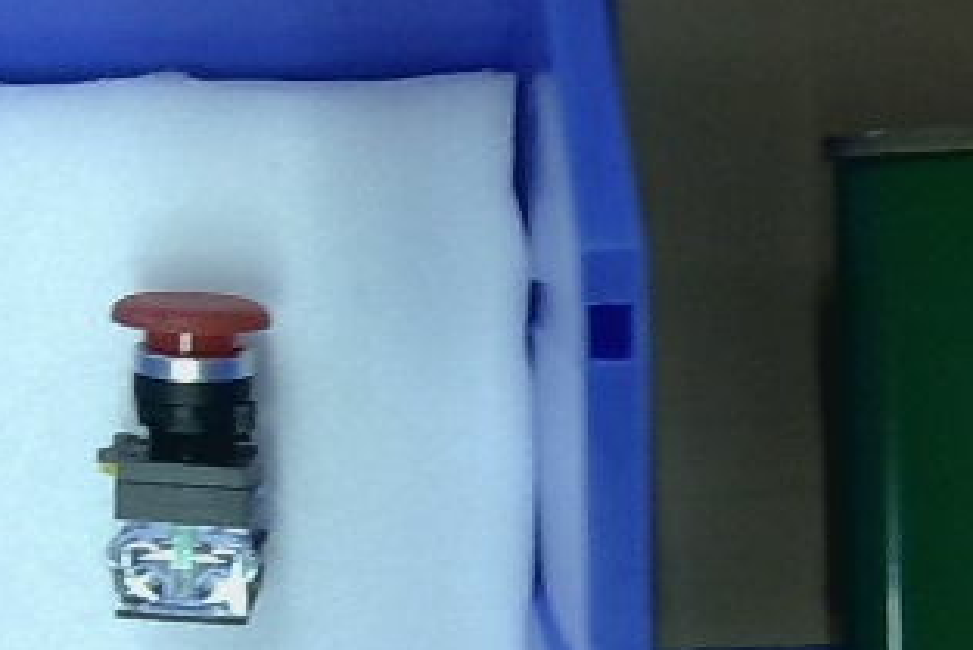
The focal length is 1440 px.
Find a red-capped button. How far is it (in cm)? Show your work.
Position in the image: (188, 325)
Opposite edges: (122, 325), (268, 325)
Size in pixels = 268 - 122 = 146 px
Physical size ≈ 3.4 cm
Depth = focal length * physical size / size in pixels = 1440 * 3.4 / 146 = 33.5 cm
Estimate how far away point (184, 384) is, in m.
0.338
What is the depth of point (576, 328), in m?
0.271
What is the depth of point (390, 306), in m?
0.363
